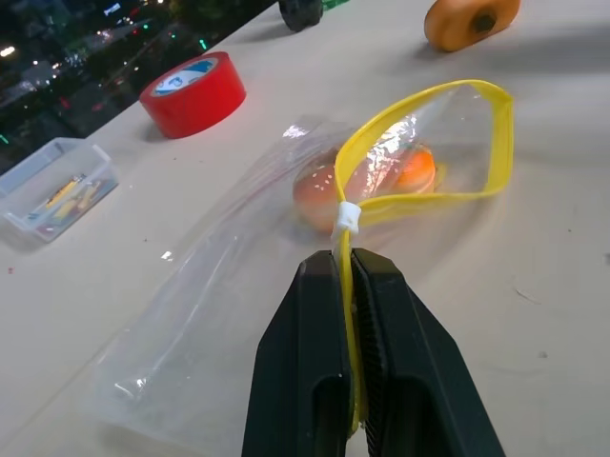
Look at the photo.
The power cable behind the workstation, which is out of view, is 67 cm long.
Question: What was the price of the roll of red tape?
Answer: The photo cannot show that.

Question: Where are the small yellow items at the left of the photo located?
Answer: They are in the clear plastic container.

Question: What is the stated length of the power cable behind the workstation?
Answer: 67 cm

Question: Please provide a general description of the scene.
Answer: A black gripper holds the yellow-edged opening of a clear plastic bag above a pale surface. A round, bun-like item with pale specks and an orange item are visible through the bag, and a roll of red tape and a clear container are nearby. The background at the upper left is dark, with small coloured lights.

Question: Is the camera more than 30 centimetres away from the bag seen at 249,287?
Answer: No

